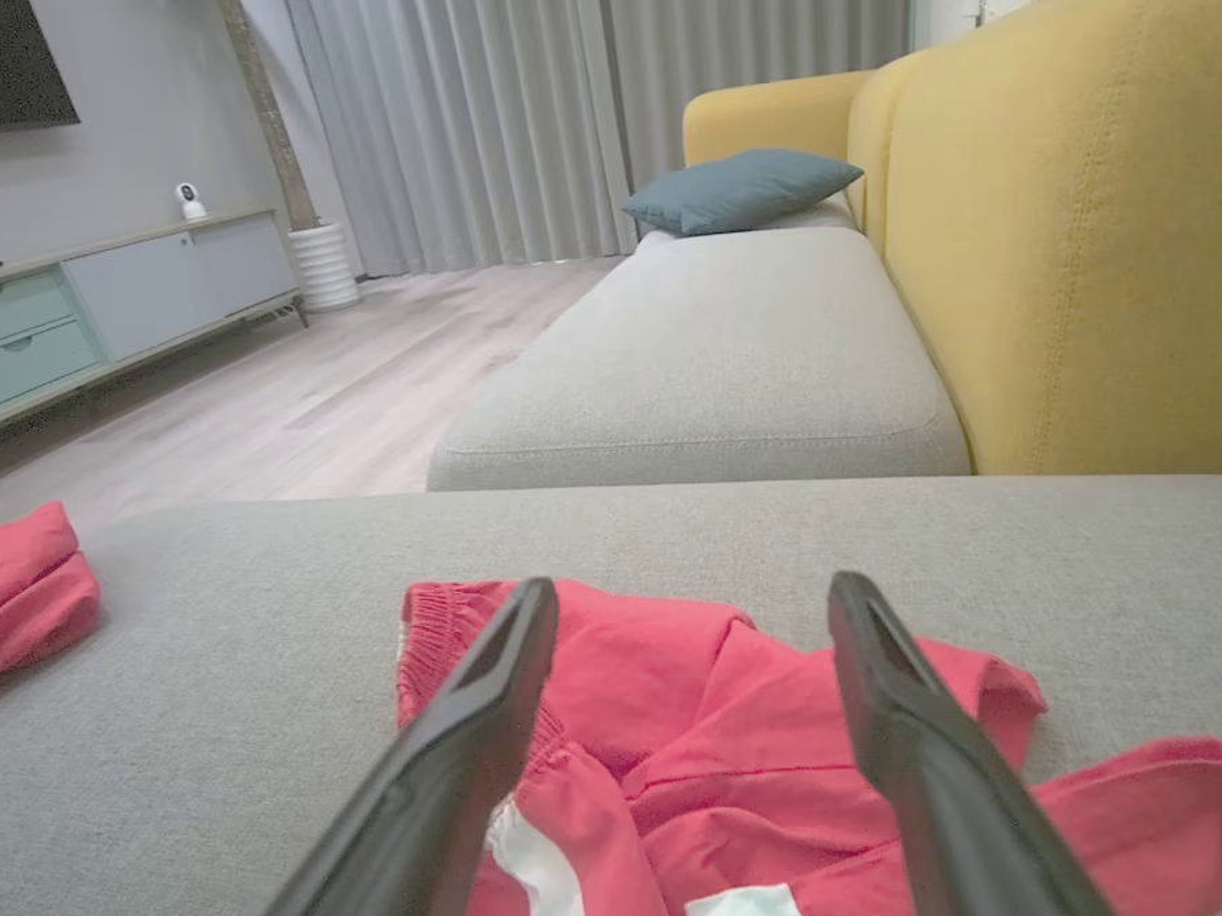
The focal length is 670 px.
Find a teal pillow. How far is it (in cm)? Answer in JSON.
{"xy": [727, 196], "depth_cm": 158.2}
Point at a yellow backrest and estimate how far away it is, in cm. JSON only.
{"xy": [1189, 209], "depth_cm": 43.4}
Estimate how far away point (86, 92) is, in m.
2.323
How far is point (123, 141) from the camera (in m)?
2.472
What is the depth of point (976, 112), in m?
0.678
